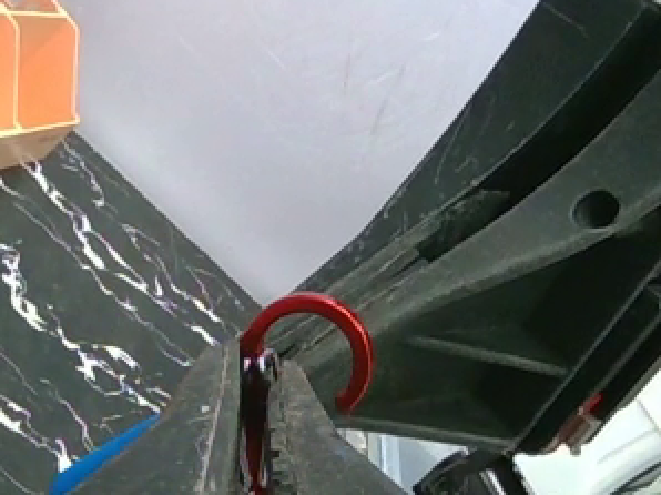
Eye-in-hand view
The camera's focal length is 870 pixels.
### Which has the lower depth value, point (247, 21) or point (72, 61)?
Going with point (72, 61).

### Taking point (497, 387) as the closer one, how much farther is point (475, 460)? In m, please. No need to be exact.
Looks like 0.37 meters.

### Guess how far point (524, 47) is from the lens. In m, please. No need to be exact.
It's about 0.20 meters away.

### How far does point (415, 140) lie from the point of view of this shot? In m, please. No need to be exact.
About 0.76 meters.

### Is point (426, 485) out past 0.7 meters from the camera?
no

